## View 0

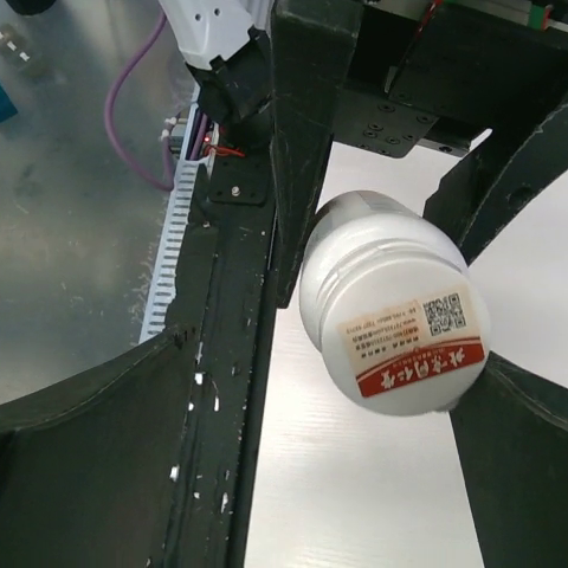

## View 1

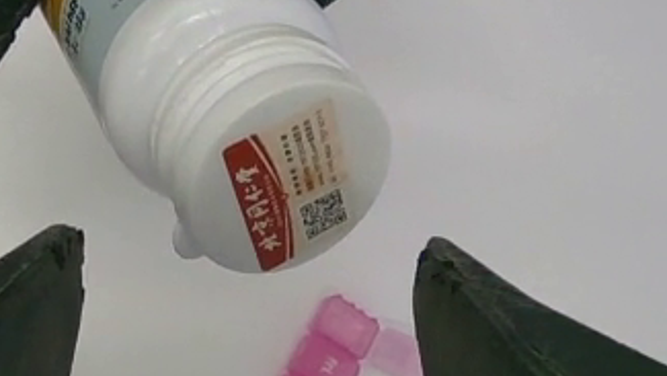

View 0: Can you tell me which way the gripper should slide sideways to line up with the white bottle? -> Right.
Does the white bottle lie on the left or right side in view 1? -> Left.
